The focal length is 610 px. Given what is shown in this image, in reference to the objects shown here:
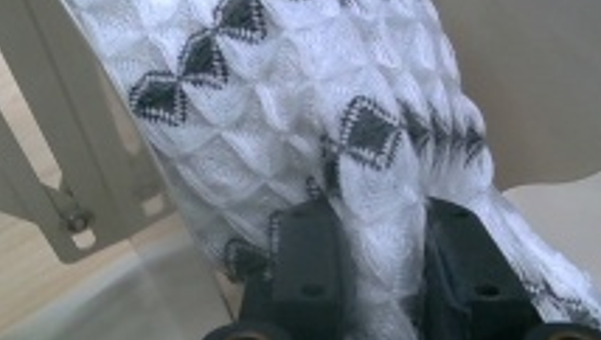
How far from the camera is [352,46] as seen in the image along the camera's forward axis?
0.339ft

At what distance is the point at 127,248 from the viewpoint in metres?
0.243

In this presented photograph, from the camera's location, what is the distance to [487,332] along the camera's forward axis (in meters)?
0.074

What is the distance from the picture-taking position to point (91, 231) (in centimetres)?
21.6

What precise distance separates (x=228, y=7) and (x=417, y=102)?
0.035 meters

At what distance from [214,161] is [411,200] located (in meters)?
0.035

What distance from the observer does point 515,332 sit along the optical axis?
2.94 inches

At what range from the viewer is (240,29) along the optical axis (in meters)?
0.102

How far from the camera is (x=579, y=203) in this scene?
0.255m

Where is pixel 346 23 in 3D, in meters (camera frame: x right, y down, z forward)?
(0.008, -0.025, 0.105)

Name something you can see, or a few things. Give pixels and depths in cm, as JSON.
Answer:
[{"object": "cloth", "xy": [313, 96], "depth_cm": 9.8}]

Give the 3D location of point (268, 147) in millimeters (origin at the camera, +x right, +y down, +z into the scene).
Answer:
(-5, -4, 105)

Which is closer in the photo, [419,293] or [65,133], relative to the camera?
[419,293]

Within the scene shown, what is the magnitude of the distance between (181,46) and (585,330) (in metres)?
0.075

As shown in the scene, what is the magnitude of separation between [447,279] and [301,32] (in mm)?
46

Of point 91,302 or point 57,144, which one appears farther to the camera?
point 91,302

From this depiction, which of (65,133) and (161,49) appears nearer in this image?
(161,49)

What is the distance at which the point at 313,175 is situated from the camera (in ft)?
0.340
